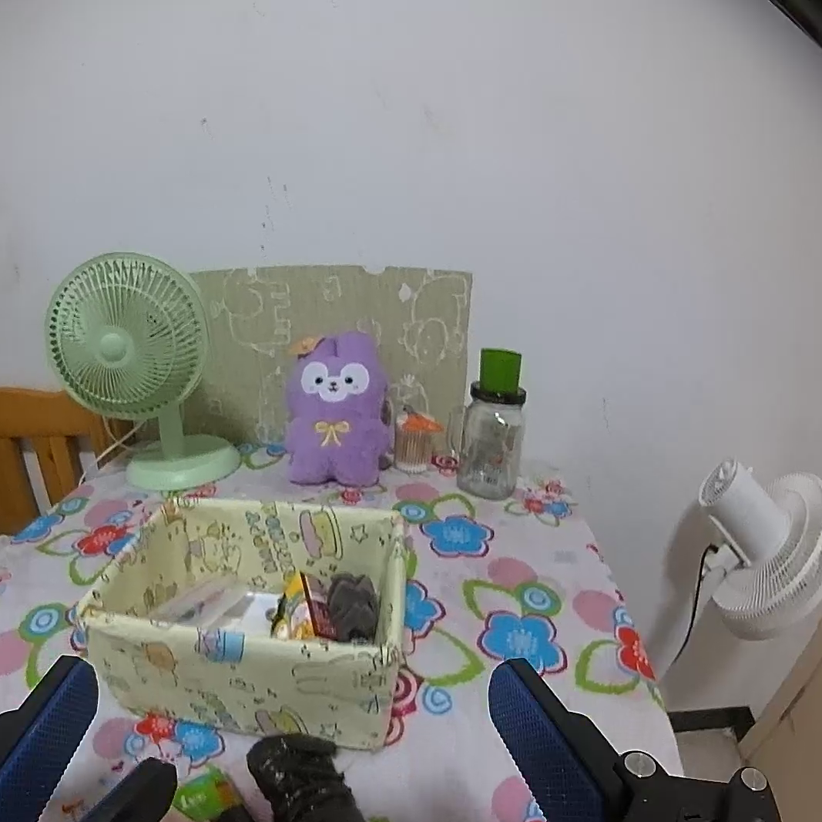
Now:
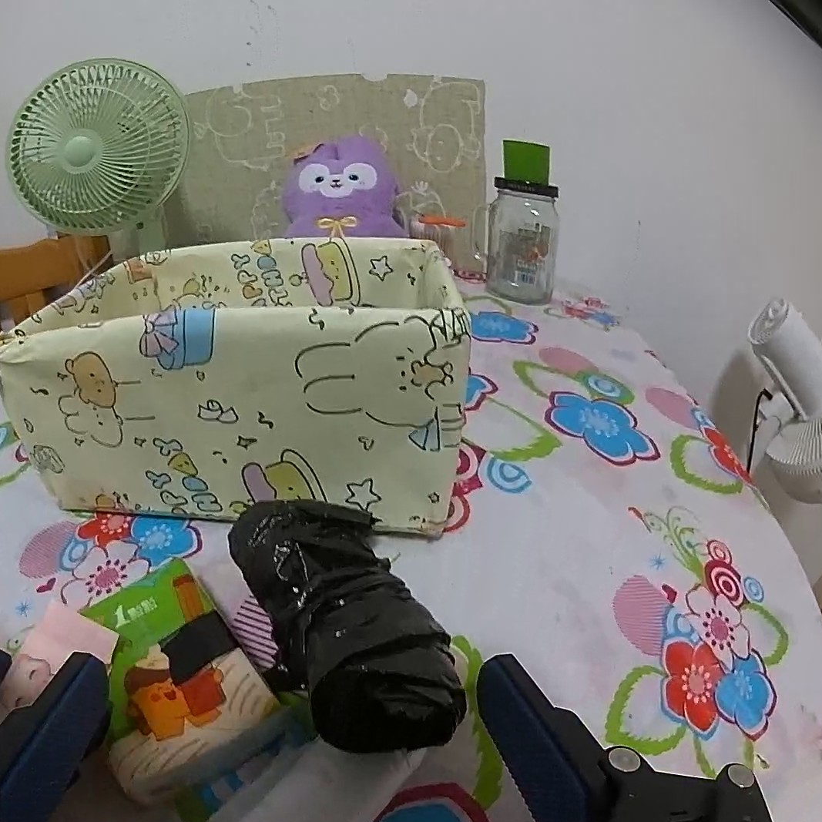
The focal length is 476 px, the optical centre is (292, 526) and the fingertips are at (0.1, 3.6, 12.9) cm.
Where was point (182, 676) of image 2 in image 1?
out of view
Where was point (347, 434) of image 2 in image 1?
[321, 703]
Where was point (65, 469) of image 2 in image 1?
[129, 690]
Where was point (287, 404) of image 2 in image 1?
[285, 687]
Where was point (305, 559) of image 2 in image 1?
[293, 780]
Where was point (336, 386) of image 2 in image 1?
[315, 682]
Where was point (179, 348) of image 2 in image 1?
[220, 652]
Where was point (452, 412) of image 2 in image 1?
[385, 696]
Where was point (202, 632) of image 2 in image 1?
[234, 815]
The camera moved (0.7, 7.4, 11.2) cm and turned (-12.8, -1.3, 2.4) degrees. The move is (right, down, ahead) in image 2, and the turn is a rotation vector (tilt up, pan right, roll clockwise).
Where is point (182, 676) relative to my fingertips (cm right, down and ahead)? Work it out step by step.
Match in image 1: out of view, so can't triangulate
Estimated depth ≈ 13.4 cm
Right of the camera ≈ -3.3 cm
Down from the camera ≈ 4.4 cm
Offset = (right, down, depth) − fingertips = (-3.3, 4.4, 13.4) − (0.1, 3.6, 12.9) = (-3.4, 0.8, 0.5) cm
Between the fingers? maybe
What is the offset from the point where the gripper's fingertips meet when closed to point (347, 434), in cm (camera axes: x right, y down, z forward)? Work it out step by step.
Match in image 1: (321, 703)
Lens distortion: too large to triangulate
Estimated depth ≈ 16.5 cm
Right of the camera = (x − centre x) × depth / focal length = (347 − 292) × 16.5 / 476 = 1.9 cm
Down from the camera = (y − centre y) × depth / focal length = (434 − 526) × 16.5 / 476 = -3.2 cm
Offset = (right, down, depth) − fingertips = (1.9, -3.2, 16.5) − (0.1, 3.6, 12.9) = (1.8, -6.8, 3.6) cm
Between the fingers? no
